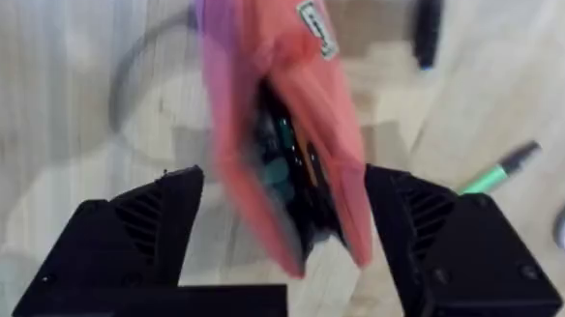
Query: Not the pixel distance, the real one: how far is pixel (x=462, y=24) from pixel (x=302, y=82)? Roughly is fine.
Result: Approximately 15 centimeters.
Query: Taking 12 centimeters as the threshold, is pixel (x=518, y=126) beyond it from the camera?
Result: Yes.
Query: depth of pixel (x=462, y=24)
Roughly is fine.
Result: Approximately 25 centimeters.
Query: Give the depth of pixel (x=492, y=23) relative to the camera. Roughly is fine.
Result: Approximately 25 centimeters.
Query: Looking at this photo, would you say pixel (x=194, y=227) is nearer to the camera than pixel (x=302, y=82)?
Result: No.
Query: Estimate the camera's range to pixel (x=30, y=82). Roughly is fine.
Result: Approximately 27 centimeters.
Query: How far back from the lens is pixel (x=451, y=153)? Roughly is fine.
Result: Approximately 30 centimeters.
Query: how far pixel (x=30, y=82) from pixel (x=518, y=126)
Roughly is fine.
Result: Approximately 39 centimeters.
